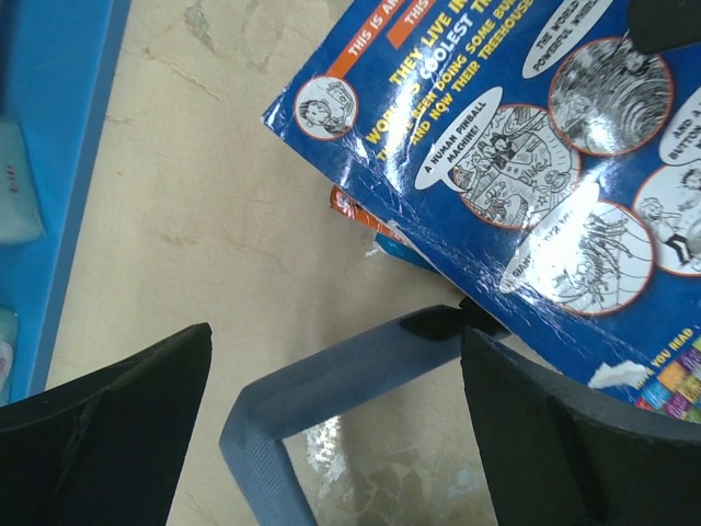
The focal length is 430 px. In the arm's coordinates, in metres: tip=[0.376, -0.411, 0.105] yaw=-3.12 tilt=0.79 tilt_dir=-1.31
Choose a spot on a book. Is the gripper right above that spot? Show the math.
Book: pixel (505, 130)
Going straight down, the gripper lands at: (378, 298)
Gap right in the picture ≈ 0.057 m
Gap up in the picture ≈ 0.071 m
Picture right, in the arm's axes = (cos(yaw), sin(yaw)) = (cos(-3.12), sin(-3.12)) = (-1.000, -0.022)
Picture up, in the arm's axes = (-sin(yaw), cos(yaw)) = (0.022, -1.000)
Move = gap right · picture right + gap up · picture up = 0.057 · (-1.000, -0.022) + 0.071 · (0.022, -1.000) = (-0.055, -0.072) m
New position = tip + move = (0.376, -0.411) + (-0.055, -0.072) = (0.321, -0.483) m
Distance to move = √((-0.055)² + (-0.072)²) = 0.091 m
Lined up (within 0.02 m)? 0.091 ≥ 0.02, so no
